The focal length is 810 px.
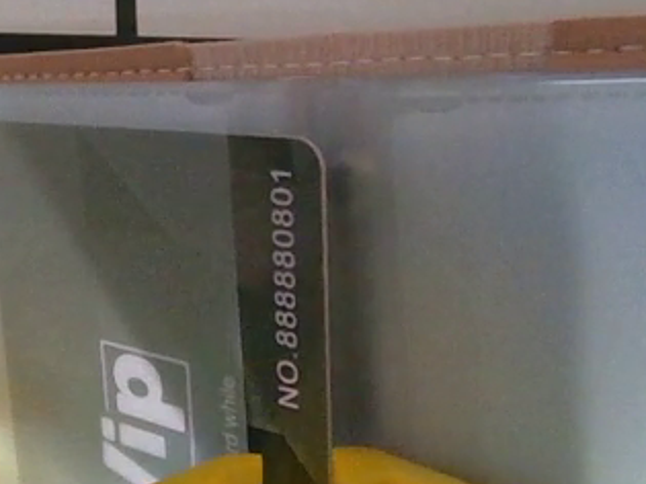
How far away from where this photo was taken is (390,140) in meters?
0.083

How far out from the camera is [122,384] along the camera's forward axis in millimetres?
109

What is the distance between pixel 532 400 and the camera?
8.2 cm

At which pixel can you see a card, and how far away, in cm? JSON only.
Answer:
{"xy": [146, 290], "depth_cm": 10.3}

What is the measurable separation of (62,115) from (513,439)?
0.221ft

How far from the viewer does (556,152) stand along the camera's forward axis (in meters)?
0.074

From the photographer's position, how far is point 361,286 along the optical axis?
3.55 inches

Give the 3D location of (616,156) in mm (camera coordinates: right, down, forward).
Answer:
(25, -7, 72)

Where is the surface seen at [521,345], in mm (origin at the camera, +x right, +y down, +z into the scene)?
(19, 10, 81)

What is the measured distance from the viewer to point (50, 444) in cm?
12.0

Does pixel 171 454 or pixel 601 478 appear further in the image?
pixel 171 454

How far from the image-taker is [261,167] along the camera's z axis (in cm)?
9.0

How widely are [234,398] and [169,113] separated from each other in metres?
0.035

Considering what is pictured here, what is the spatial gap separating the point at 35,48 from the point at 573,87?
0.260 feet

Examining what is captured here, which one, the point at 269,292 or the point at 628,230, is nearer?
the point at 628,230

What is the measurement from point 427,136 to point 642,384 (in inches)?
1.20

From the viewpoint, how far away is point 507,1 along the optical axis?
0.079m
